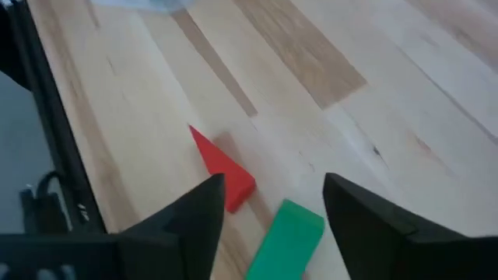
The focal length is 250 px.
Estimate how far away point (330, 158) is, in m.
0.18
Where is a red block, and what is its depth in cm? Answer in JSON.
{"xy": [220, 164], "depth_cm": 15.4}
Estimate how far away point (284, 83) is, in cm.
21.0
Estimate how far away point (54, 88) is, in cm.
21.9
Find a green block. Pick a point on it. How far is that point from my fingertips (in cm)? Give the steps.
Where the fingertips would meet: pixel (276, 183), depth ≈ 10.9 cm
Green block: pixel (289, 244), depth ≈ 14.9 cm
Ahead = object depth - fingertip depth = 14.9 - 10.9 = 4.0 cm
Right of the fingertips ≈ 1.2 cm
Down from the fingertips ≈ 4.3 cm
Straight-line distance = √(ahead² + right² + down²) = √(4.0² + 1.2² + 4.3²) = 6.0 cm
